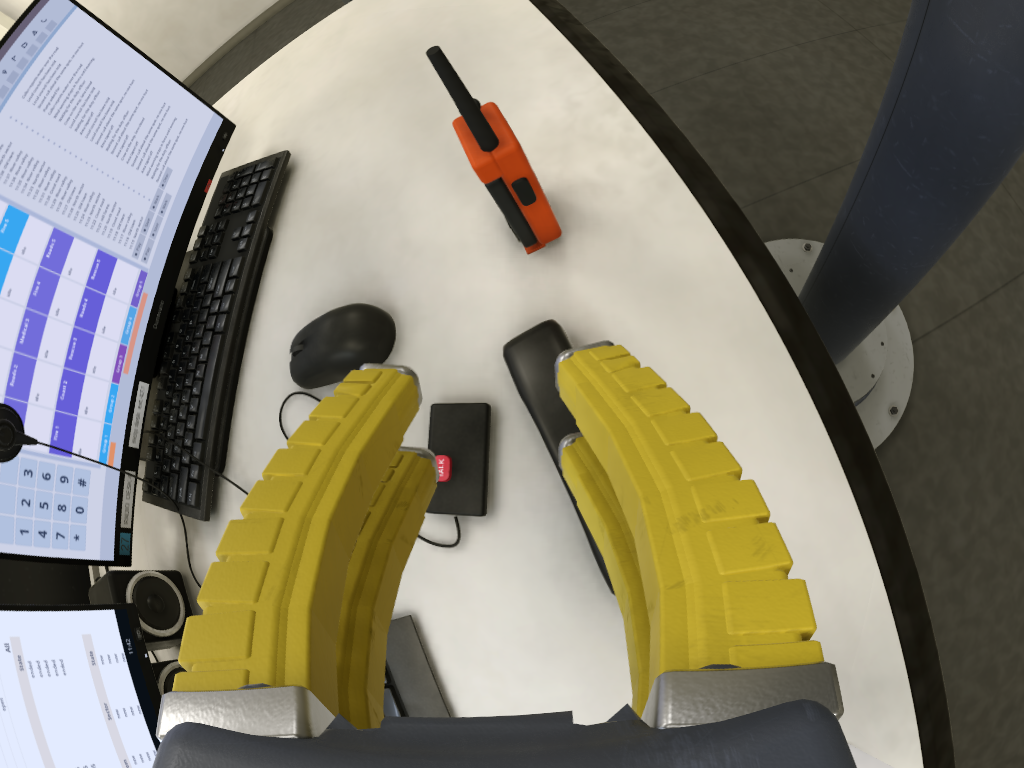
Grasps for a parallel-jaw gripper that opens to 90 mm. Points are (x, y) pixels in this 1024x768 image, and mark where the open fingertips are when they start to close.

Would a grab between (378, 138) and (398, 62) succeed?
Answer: No

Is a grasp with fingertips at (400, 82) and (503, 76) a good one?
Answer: Yes

